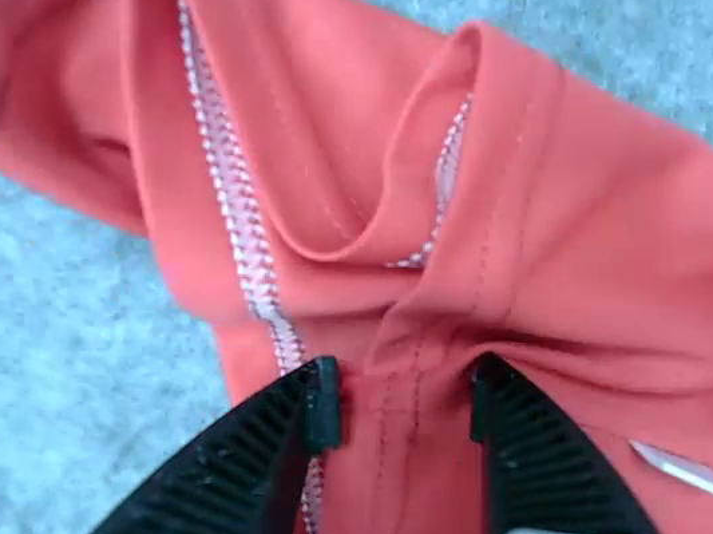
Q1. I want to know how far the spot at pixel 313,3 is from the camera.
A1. The spot at pixel 313,3 has a depth from the camera of 12.6 centimetres.

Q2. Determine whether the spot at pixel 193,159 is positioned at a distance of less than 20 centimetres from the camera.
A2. Yes

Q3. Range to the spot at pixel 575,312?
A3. The photo places the spot at pixel 575,312 at a depth of 13.1 centimetres.

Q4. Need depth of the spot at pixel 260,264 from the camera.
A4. From the lens, the spot at pixel 260,264 is about 12.5 centimetres away.

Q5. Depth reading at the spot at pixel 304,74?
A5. The distance between the lens and the spot at pixel 304,74 is 12.9 centimetres.

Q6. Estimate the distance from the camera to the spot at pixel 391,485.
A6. The spot at pixel 391,485 is at a depth of 13.5 centimetres.

